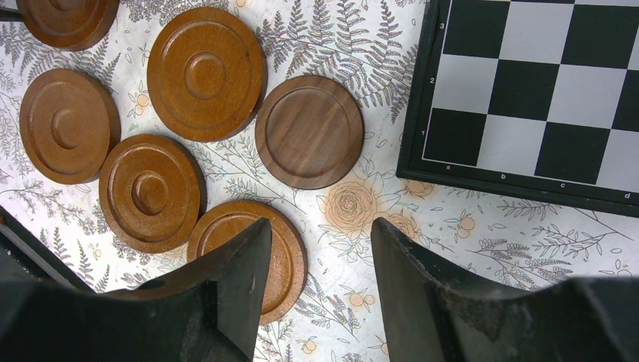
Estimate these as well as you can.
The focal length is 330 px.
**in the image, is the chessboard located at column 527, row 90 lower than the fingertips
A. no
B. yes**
A. no

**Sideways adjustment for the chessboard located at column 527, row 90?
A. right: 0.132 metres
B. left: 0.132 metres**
A. right: 0.132 metres

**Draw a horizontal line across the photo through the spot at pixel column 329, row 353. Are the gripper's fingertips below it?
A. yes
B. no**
B. no

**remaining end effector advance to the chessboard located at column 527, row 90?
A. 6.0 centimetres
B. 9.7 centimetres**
B. 9.7 centimetres

